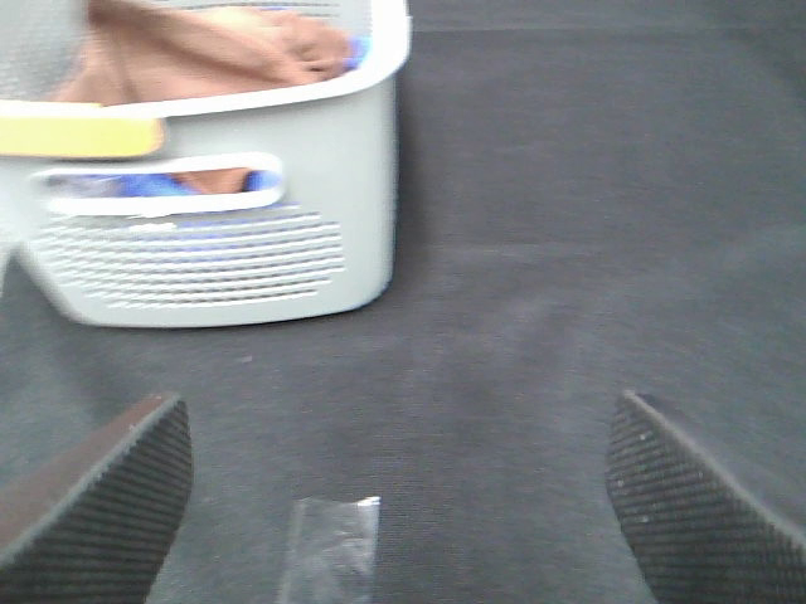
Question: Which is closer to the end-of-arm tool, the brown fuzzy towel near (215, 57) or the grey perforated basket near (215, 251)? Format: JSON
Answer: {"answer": "grey perforated basket"}

